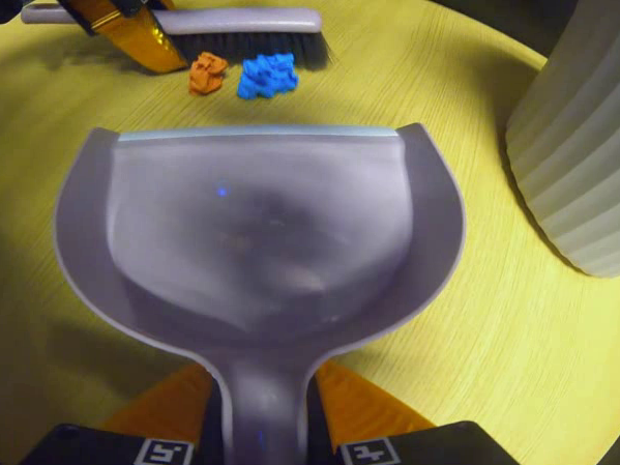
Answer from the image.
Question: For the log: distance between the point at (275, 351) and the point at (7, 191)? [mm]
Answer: 243 millimeters

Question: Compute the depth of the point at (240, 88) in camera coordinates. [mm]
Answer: 218 millimeters

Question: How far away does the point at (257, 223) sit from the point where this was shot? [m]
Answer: 0.173 meters

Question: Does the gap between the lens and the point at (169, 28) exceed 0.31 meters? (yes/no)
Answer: no

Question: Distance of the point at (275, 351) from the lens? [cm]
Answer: 13.2 centimeters

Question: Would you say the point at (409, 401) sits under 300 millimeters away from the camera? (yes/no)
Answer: yes

